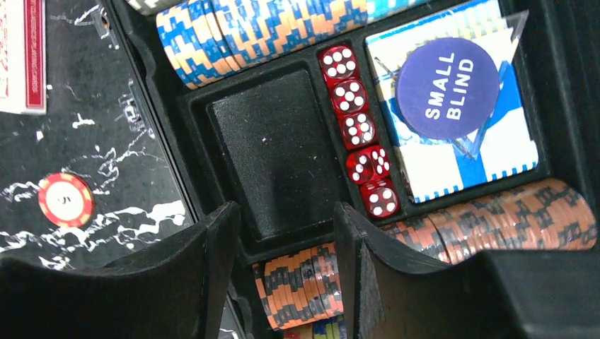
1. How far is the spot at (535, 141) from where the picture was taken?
6.2 in
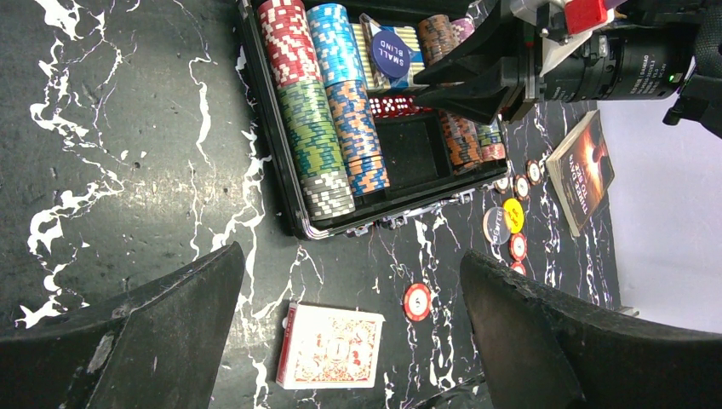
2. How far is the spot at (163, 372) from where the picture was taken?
3.5 in
